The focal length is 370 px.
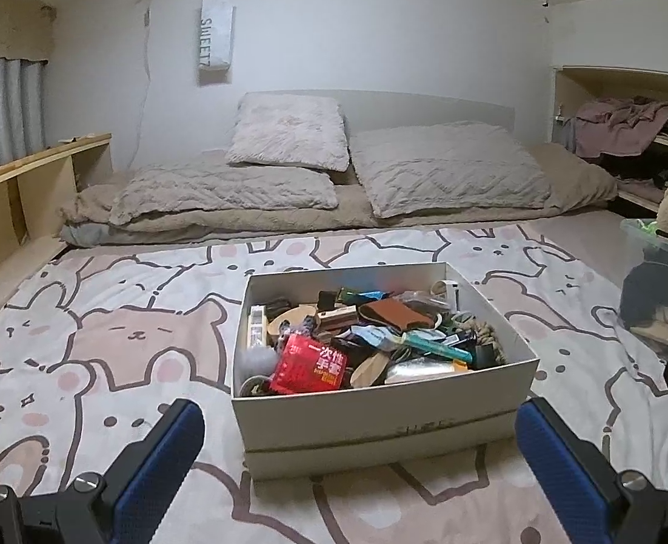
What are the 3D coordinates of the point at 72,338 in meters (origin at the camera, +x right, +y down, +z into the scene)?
(-0.477, 0.111, 0.545)

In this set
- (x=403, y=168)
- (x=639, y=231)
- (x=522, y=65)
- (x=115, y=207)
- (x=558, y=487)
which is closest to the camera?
(x=558, y=487)

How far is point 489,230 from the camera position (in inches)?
39.49

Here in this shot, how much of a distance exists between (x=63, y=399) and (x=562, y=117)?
6.613ft

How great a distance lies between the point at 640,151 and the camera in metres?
0.985

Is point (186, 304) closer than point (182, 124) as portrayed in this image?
Yes

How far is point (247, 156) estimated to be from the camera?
109.8 centimetres

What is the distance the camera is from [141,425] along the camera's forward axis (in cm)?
39.5

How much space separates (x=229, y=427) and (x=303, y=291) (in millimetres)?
225

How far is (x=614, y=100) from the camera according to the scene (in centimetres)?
116.3

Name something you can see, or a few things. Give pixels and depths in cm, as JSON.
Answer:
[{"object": "red packet", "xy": [309, 368], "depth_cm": 35.1}, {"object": "white cardboard box", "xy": [386, 421], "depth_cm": 32.8}]

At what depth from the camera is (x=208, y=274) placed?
0.798 m

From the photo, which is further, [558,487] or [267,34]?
[267,34]

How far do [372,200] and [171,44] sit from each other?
0.980m

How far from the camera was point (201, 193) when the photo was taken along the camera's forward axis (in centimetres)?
98.8

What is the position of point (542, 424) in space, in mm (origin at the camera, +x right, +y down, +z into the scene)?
(57, 42, 85)

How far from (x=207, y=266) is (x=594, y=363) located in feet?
2.641

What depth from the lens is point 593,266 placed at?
2.498 feet
